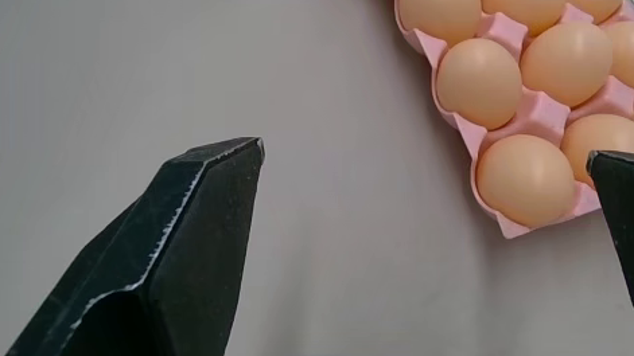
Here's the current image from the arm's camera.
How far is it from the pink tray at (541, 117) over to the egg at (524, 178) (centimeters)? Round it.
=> 4 cm.
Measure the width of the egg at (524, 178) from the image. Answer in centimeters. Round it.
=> 4 cm.
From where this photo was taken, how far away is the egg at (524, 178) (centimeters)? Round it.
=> 22 cm.
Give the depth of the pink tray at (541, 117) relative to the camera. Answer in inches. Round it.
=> 9 in.
